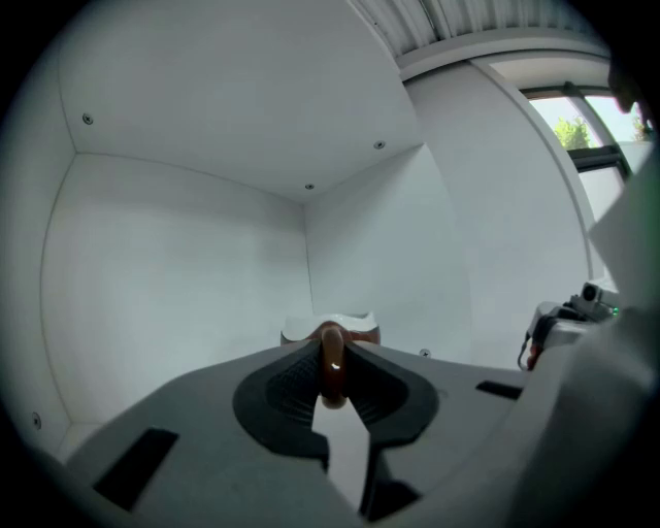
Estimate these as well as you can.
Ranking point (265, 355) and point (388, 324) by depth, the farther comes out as point (388, 324).
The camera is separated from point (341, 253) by 0.25 metres.
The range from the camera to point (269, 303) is 0.23 metres.
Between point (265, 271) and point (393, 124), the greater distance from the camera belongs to point (265, 271).
